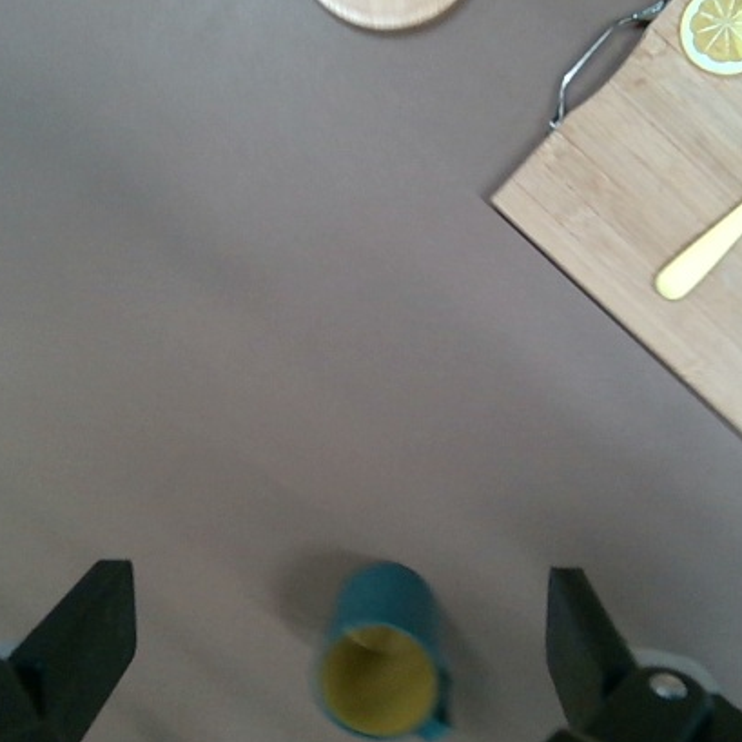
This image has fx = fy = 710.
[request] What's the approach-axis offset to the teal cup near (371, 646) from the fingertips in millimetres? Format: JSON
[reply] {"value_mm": 352}
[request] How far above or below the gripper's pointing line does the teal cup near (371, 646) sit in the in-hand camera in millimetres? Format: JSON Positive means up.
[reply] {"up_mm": -204}
